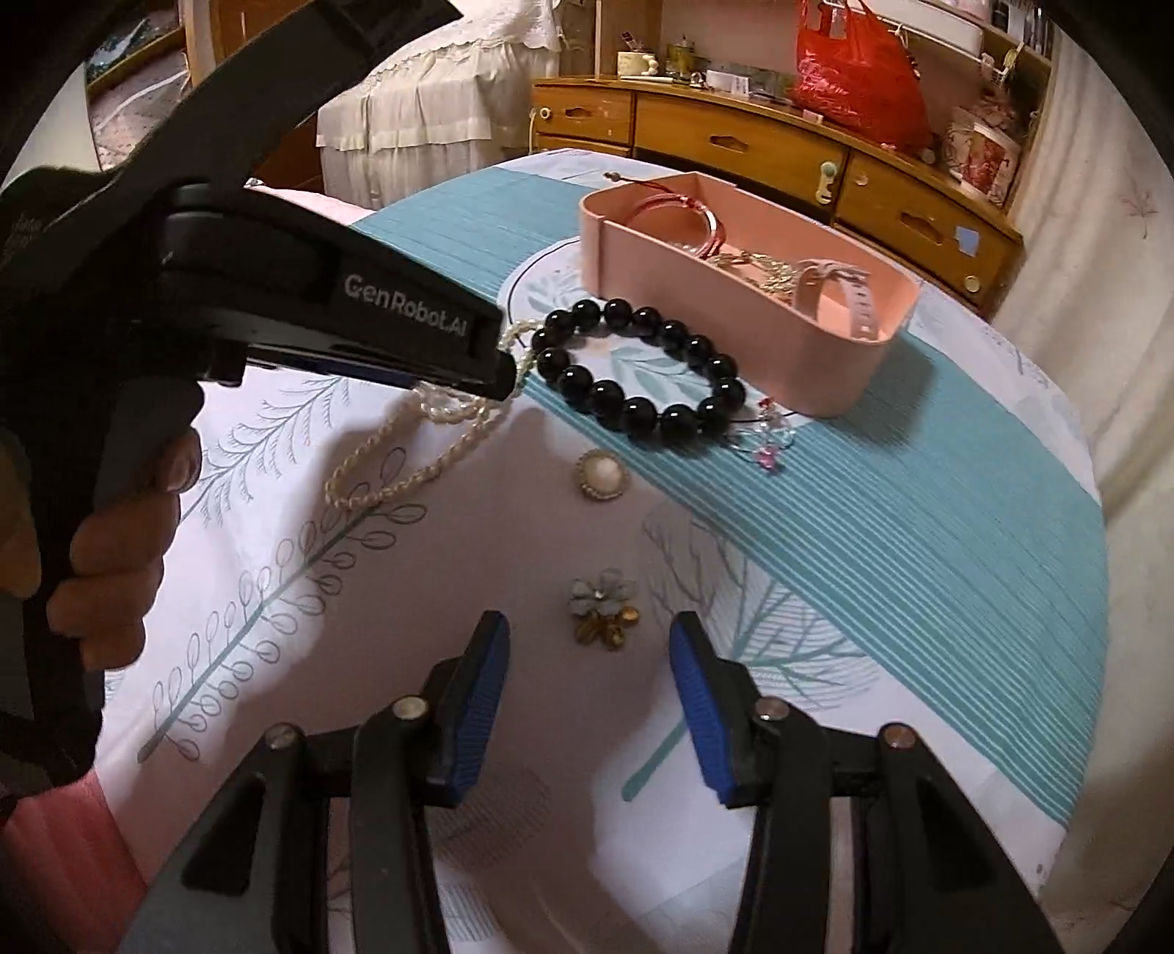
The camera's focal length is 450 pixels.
- Looking at this photo, what's the depth of the wooden dresser?
- 64.4 centimetres
- What's the round pearl brooch at (602, 476)'s width?
- 1.8 centimetres
- What's the grasp width for the flower brooch at (603, 609)?
- 1.9 centimetres
- The round pearl brooch at (602, 476) and the flower brooch at (603, 609): which is further from the camera?
- The round pearl brooch
- How far do you reckon the small pink crystal charm at (767, 440) is from the wooden dresser at (734, 139)?
- 87.5 centimetres
